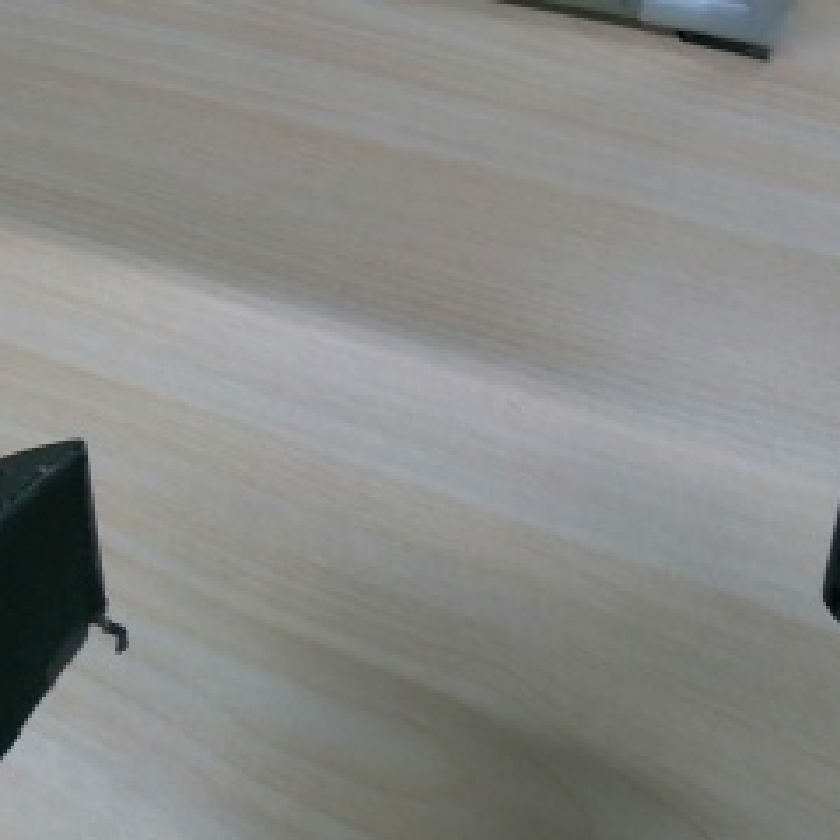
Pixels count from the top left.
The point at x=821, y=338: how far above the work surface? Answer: 0 mm
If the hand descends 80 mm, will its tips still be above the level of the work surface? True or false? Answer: False
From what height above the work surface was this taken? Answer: 147 mm
